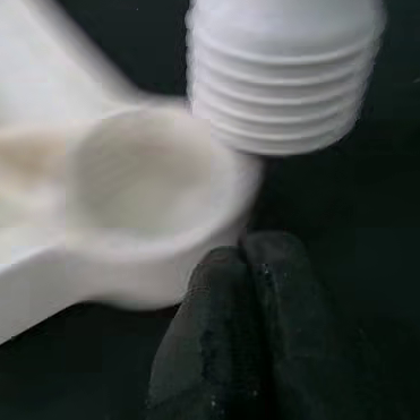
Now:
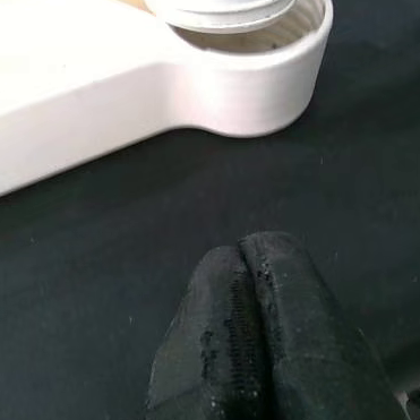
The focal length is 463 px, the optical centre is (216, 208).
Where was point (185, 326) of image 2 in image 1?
on the gripper
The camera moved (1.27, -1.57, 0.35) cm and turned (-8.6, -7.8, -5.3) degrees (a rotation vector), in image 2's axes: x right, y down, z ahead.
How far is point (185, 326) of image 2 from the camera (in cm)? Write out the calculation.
Same point in image 1: it moves with the camera, so can't triangulate
Depth by eye ≈ 6.9 cm
